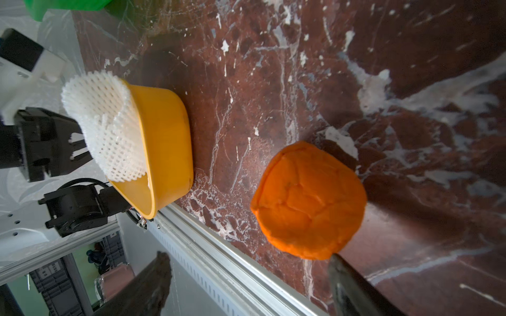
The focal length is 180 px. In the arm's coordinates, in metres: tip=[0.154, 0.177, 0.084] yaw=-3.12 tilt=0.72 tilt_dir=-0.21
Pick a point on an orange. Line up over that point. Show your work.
Orange: at (310, 198)
Going straight down, the gripper lands at: (307, 200)
Offset right in the picture ≈ 0.018 m
Offset up in the picture ≈ 0.029 m
Picture right, in the arm's axes = (cos(yaw), sin(yaw)) = (cos(-3.12), sin(-3.12)) = (-1.000, -0.022)
Picture up, in the arm's axes = (-sin(yaw), cos(yaw)) = (0.022, -1.000)
Move = offset right × picture right + offset up × picture up = 0.018 × (-1.000, -0.022) + 0.029 × (0.022, -1.000) = (-0.017, -0.029) m
New position = tip + move = (0.154, 0.177) + (-0.017, -0.029) = (0.137, 0.148) m
Distance to move = √((-0.017)² + (-0.029)²) = 0.034 m
Lined up to begin with (within 0.02 m)? 0.034 ≥ 0.02, so no
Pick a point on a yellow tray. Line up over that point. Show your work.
Yellow tray: at (166, 183)
Going straight down, the gripper lands at: (307, 200)
Offset right in the picture ≈ -0.150 m
Offset up in the picture ≈ -0.014 m (measured parallel to the ground, though from here the point appears above the landing spot)
Picture right, in the arm's axes = (cos(yaw), sin(yaw)) = (cos(-3.12), sin(-3.12)) = (-1.000, -0.022)
Picture up, in the arm's axes = (-sin(yaw), cos(yaw)) = (0.022, -1.000)
Move = offset right × picture right + offset up × picture up = -0.150 × (-1.000, -0.022) + (-0.014) × (0.022, -1.000) = (0.150, 0.017) m
New position = tip + move = (0.154, 0.177) + (0.150, 0.017) = (0.304, 0.194) m
Distance to move = √(0.150² + 0.017²) = 0.151 m
Lined up to begin with (within 0.02 m)? 0.151 ≥ 0.02, so no
